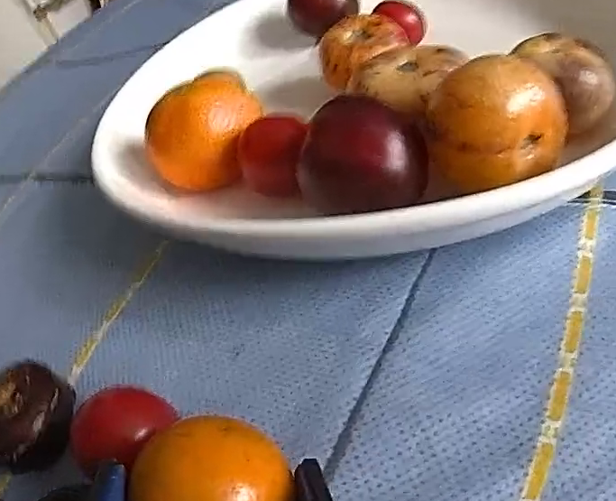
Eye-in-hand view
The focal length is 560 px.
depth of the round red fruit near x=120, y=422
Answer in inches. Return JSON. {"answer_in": 5.2}
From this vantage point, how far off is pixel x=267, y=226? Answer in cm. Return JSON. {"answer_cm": 14.6}
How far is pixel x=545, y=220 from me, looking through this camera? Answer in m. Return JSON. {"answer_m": 0.169}
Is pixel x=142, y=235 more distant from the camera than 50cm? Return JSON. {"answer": false}
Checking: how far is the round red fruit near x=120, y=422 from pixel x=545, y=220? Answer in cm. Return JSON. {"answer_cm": 14.1}
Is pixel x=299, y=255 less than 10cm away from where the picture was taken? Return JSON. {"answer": false}
